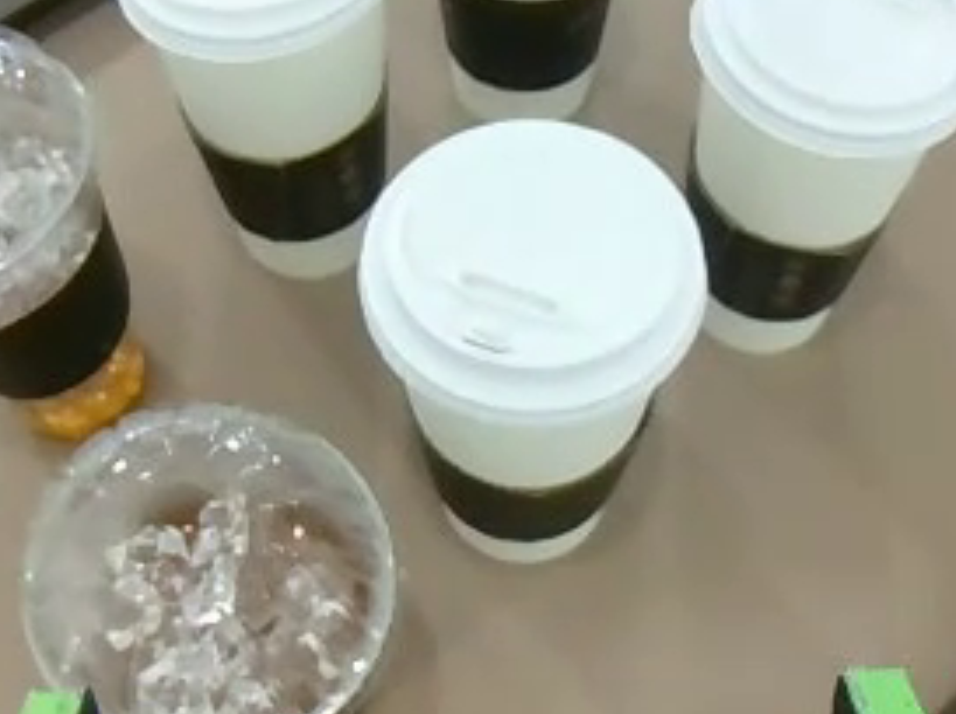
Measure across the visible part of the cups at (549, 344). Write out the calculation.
Real size ≈ 8.4 cm
Endpoints: (362, 245), (653, 399)
Apparent size = √((653 − 362)² + (399 − 245)²) = 329 px
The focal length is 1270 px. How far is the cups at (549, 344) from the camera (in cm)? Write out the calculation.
Depth = focal length × real size ÷ apparent size = 1270 × 8.4 ÷ 329 = 32.4 cm
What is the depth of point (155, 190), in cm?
51.8
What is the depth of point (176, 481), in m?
0.300
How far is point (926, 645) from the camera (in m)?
0.446
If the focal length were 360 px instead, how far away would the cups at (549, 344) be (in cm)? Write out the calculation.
Depth = focal length × real size ÷ apparent size = 360 × 8.4 ÷ 329 = 9.2 cm
